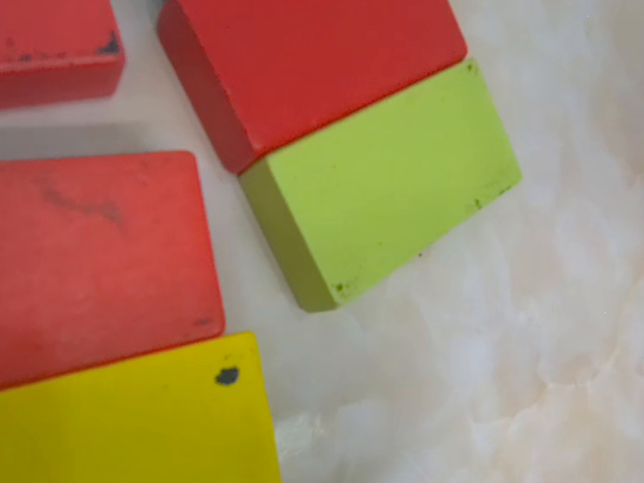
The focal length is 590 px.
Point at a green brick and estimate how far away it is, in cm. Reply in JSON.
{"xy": [358, 194], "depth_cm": 10.6}
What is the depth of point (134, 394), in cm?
8.1
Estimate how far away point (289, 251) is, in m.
0.11
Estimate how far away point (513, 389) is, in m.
0.14
